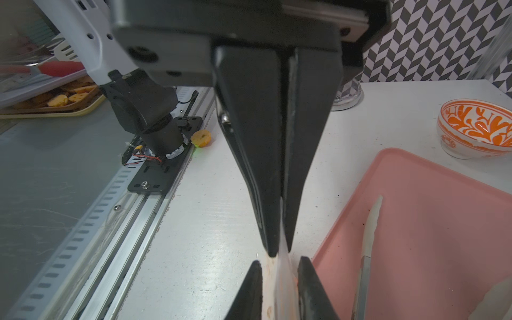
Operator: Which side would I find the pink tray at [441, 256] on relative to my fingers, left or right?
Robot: Right
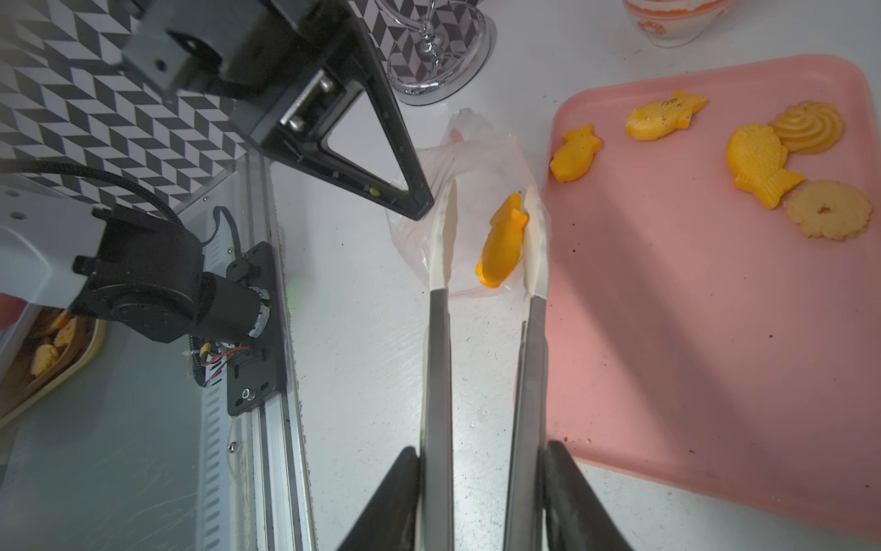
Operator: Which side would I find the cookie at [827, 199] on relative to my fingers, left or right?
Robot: Right
